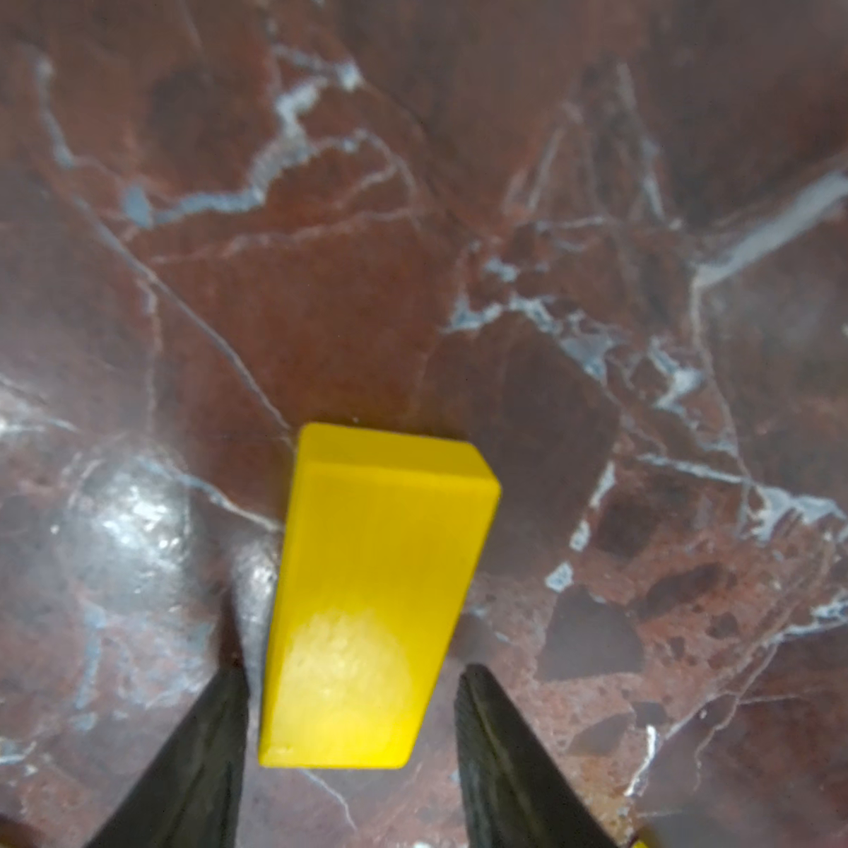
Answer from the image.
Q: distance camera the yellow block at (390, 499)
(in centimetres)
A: 6.6
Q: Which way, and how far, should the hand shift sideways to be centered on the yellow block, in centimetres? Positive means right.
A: +0.5
